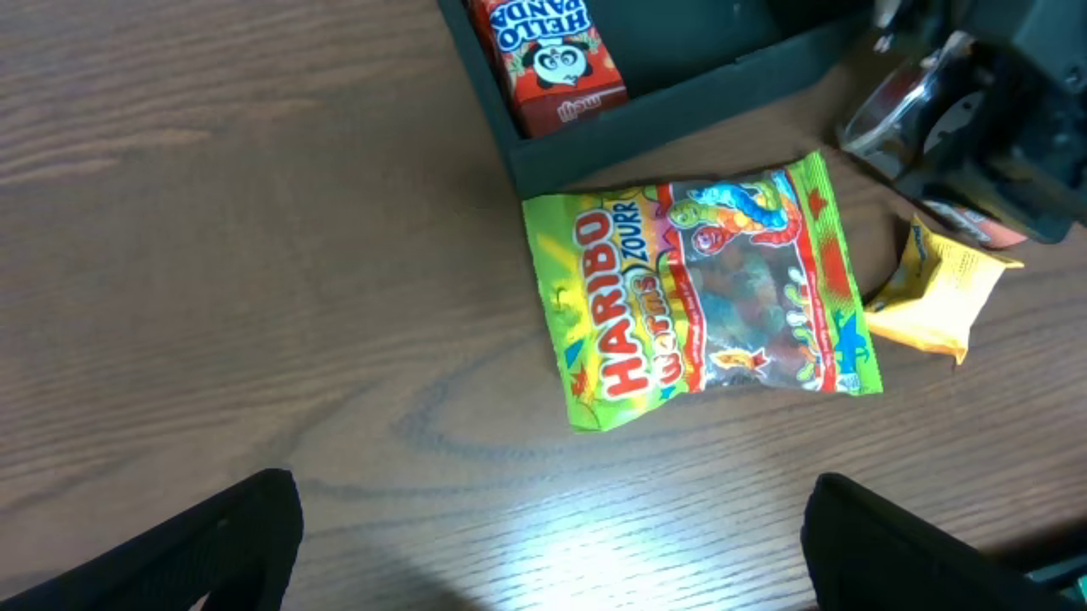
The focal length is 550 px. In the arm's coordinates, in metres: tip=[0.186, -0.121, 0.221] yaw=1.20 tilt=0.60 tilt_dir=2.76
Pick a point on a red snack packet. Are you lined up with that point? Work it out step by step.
Red snack packet: pixel (540, 36)
Spot straight below the gripper: (544, 418)
Offset right in the image ≈ -0.003 m
Offset up in the image ≈ 0.205 m
Image right, in the arm's axes = (cos(yaw), sin(yaw)) = (cos(1.20), sin(1.20)) = (0.362, 0.932)
Image up, in the arm's axes = (-sin(yaw), cos(yaw)) = (-0.932, 0.362)
Move = offset right × image right + offset up × image up = -0.003 × (0.362, 0.932) + 0.205 × (-0.932, 0.362) = (-0.192, 0.071) m
Goal = tip + move = (0.186, -0.121) + (-0.192, 0.071) = (-0.006, -0.050) m
Distance to move = √((-0.192)² + 0.071²) = 0.205 m
Lined up (within 0.02 m)? 0.205 ≥ 0.02, so no
